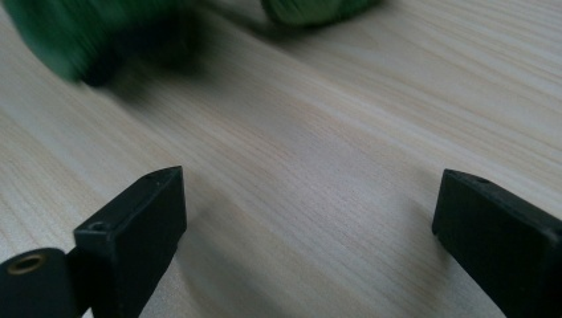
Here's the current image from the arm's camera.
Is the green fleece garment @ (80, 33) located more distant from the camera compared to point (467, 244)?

yes

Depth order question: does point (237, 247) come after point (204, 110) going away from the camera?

no

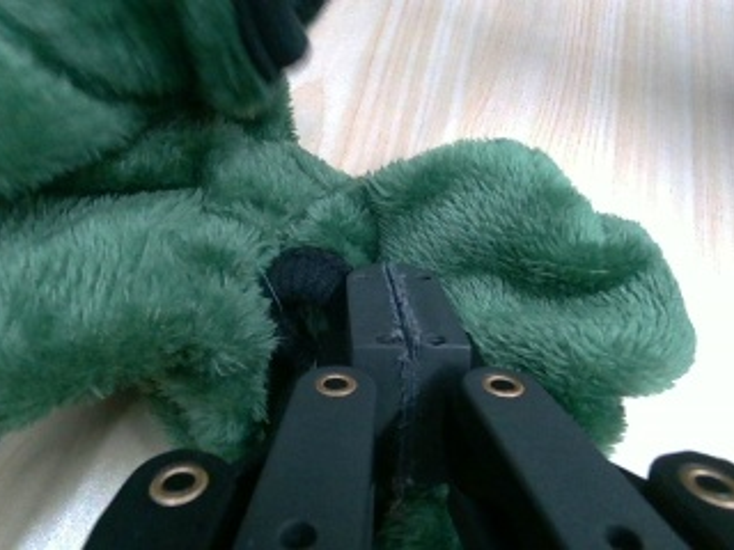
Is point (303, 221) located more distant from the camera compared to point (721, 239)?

no

